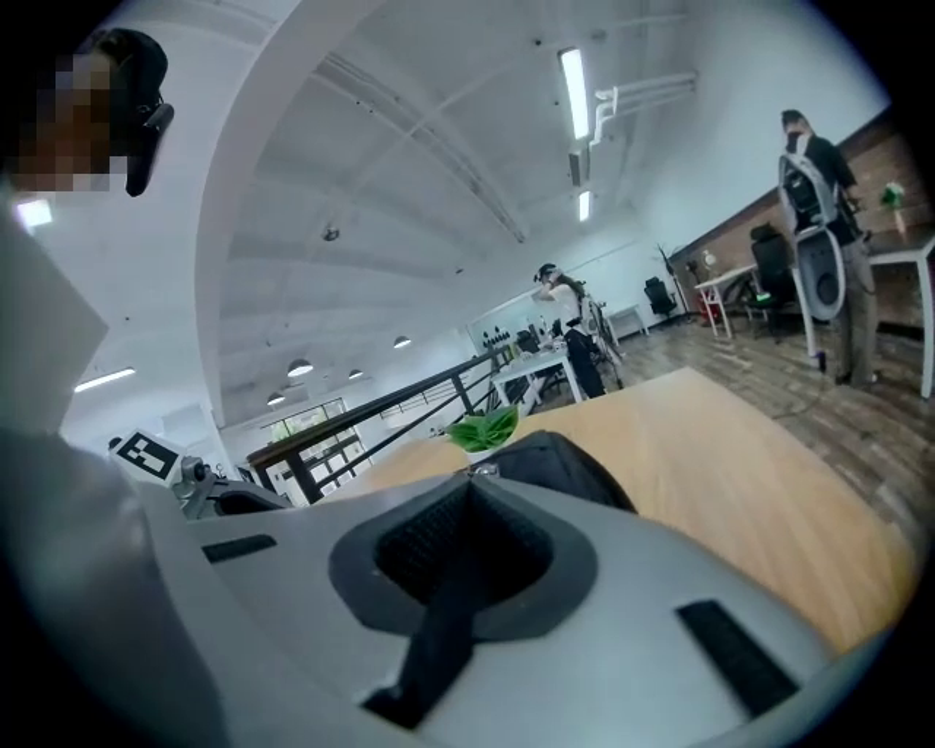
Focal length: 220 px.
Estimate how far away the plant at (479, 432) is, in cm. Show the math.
True span ≈ 13.6 cm
Edges: (450, 440), (517, 424)
Span in the image = √((517 - 450)² + (440 - 424)²) = 69 px
Distance = focal length · true span / span in the image = 220 · 13.6 / 69 = 43.4 cm
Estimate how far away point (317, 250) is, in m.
2.882
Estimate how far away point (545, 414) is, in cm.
68.2
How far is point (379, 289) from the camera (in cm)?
485.1
